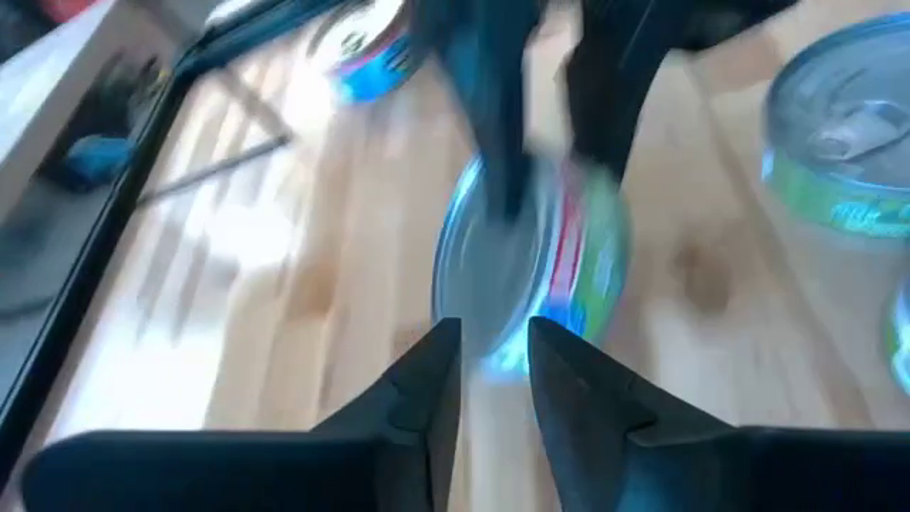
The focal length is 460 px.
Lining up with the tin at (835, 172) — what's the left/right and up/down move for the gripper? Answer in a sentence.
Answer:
That's 123 millimeters to the right and 29 millimeters up.
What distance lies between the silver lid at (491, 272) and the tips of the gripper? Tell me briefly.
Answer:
approx 50 millimeters
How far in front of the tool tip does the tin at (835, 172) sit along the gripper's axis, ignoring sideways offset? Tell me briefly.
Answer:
Roughly 66 millimeters ahead of the tips.
